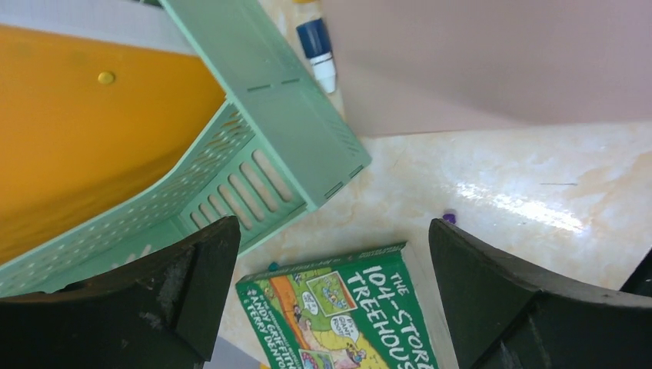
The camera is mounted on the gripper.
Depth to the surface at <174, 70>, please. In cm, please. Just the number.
21.3
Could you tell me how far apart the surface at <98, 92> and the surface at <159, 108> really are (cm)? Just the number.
4.1
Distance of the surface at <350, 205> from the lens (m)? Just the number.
0.292
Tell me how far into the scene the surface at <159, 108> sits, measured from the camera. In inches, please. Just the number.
9.1
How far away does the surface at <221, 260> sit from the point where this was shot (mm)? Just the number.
128
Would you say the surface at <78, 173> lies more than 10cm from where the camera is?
Yes.
